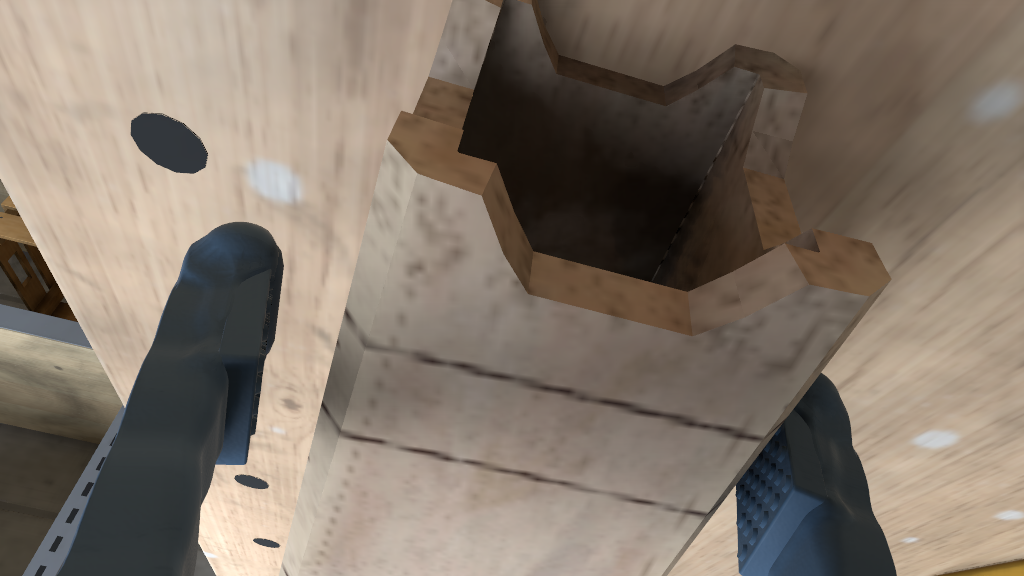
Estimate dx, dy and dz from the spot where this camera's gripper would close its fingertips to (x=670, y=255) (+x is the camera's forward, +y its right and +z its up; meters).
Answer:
(0.015, 0.036, 0.021)

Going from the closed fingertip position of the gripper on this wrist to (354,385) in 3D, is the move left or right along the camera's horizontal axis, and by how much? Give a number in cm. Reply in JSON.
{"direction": "left", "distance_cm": 2.6}

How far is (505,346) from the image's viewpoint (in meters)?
0.09

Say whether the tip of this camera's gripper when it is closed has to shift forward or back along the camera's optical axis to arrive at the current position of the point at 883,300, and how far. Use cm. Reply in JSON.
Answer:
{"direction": "forward", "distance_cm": 3.3}

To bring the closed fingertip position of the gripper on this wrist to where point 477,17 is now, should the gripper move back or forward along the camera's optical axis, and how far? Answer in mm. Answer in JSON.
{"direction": "back", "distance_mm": 29}

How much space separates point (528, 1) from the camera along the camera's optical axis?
0.363 ft

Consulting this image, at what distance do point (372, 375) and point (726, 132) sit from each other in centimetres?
8.3

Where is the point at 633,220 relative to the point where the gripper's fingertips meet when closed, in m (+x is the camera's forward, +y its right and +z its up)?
(0.011, 0.026, 0.029)

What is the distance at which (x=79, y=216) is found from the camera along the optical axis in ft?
0.61

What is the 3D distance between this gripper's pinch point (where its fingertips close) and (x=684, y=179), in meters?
0.05

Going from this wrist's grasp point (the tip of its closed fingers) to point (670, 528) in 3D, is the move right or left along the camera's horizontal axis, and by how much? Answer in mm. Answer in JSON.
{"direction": "right", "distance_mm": 26}

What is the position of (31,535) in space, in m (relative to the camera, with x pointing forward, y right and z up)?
(1.235, -0.943, -0.486)

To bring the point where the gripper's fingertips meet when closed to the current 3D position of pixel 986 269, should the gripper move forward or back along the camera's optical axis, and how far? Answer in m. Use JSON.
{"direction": "forward", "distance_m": 0.019}

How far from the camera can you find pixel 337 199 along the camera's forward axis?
0.543ft

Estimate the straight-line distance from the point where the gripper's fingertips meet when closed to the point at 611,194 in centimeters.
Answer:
4.1

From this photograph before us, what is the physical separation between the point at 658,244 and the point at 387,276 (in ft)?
0.29

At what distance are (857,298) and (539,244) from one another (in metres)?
0.09

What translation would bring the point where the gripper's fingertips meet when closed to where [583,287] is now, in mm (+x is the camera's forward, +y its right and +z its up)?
(-52, 7, 14)

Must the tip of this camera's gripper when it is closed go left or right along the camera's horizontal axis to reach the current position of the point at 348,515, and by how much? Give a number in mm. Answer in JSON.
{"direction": "left", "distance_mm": 33}

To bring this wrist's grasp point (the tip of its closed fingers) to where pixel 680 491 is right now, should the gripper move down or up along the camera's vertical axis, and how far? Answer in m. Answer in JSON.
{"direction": "down", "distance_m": 0.020}
